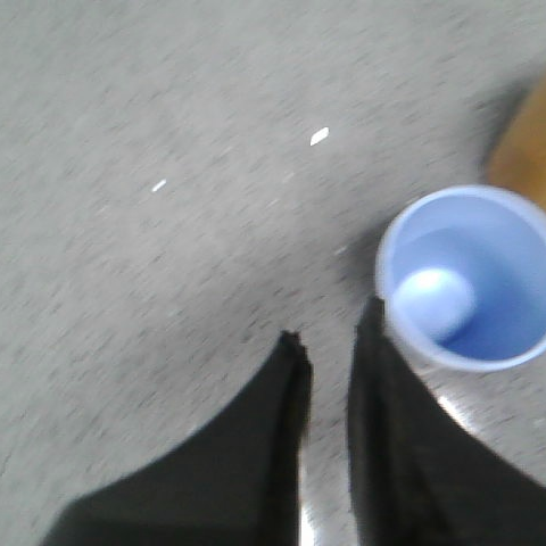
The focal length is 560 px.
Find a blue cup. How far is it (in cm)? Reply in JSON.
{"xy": [477, 275], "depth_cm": 31.3}
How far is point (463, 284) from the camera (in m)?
0.332
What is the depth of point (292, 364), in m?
0.104
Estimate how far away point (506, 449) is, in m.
0.313
